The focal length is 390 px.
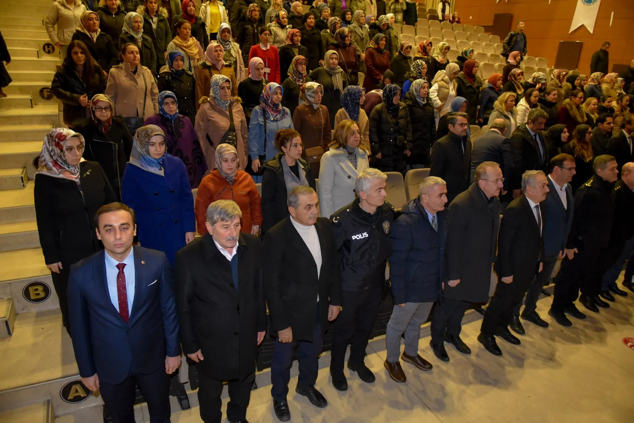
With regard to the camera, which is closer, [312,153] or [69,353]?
[69,353]

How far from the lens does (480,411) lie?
116 inches

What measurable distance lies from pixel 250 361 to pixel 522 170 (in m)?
4.00

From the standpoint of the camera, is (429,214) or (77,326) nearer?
(77,326)

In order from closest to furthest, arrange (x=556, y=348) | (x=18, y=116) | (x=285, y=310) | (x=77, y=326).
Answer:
(x=77, y=326)
(x=285, y=310)
(x=556, y=348)
(x=18, y=116)

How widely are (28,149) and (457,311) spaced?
489cm

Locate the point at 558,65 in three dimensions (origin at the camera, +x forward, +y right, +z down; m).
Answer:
(12.75, 7.97, -4.81)

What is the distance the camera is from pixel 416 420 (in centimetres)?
281

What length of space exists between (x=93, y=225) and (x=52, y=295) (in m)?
1.05

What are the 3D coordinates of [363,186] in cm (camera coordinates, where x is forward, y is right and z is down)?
(264, 32, -17)

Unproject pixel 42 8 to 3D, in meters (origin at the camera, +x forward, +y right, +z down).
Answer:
(7.09, -5.04, -3.72)

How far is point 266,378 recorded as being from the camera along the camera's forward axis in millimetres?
3096

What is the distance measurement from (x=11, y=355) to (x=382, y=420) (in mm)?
2707

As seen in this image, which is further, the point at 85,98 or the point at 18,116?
the point at 18,116

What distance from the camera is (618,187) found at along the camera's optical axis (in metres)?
4.29

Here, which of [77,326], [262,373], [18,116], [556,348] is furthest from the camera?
[18,116]

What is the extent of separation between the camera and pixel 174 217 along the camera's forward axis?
300 centimetres

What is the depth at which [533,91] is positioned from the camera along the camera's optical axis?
5.77m

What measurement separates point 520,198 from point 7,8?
8.69 m

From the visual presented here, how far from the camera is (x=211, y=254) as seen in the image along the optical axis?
2174 millimetres

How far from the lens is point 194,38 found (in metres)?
5.03

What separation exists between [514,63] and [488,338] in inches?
237

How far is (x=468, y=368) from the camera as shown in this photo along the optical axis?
3.37 m
